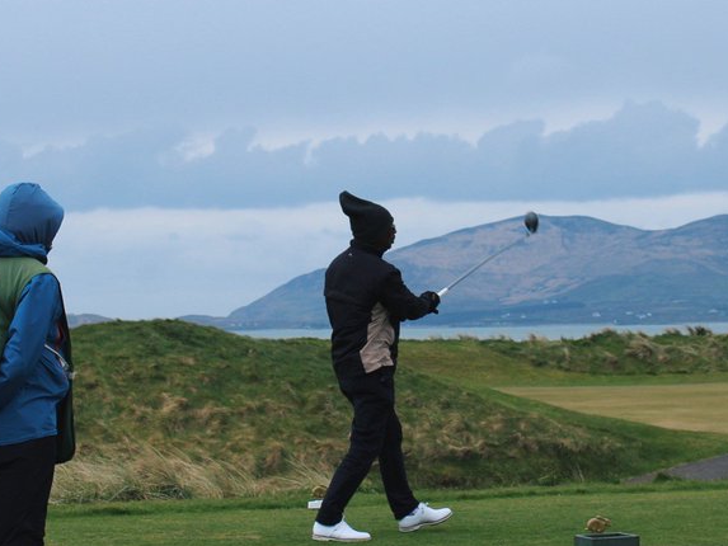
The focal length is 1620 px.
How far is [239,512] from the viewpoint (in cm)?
1373

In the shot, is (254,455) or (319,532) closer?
(319,532)

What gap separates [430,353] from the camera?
45230mm

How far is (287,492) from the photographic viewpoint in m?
15.9

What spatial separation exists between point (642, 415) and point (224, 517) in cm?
1906

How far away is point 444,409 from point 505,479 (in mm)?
2744

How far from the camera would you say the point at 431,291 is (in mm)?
10914

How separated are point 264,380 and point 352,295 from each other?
1567 cm

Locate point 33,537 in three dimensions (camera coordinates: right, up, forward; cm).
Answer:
(-148, -119, 732)

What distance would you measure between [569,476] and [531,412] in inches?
146

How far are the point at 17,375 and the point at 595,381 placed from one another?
124ft

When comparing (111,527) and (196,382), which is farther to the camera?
(196,382)

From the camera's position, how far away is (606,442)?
25.0 metres

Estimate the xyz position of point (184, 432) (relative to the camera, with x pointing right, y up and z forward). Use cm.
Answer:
(-263, -234, 2391)

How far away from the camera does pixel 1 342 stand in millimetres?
7151

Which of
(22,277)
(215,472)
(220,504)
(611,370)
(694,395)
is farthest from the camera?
(611,370)

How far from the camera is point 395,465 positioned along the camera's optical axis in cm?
1113

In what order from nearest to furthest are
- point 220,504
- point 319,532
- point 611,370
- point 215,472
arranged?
point 319,532 → point 220,504 → point 215,472 → point 611,370

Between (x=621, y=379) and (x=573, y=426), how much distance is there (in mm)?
19365

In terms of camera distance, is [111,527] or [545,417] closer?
[111,527]

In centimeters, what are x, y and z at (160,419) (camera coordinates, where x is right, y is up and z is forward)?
(-302, -218, 2415)

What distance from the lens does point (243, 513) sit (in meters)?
13.6

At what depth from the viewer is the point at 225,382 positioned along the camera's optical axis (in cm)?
2590
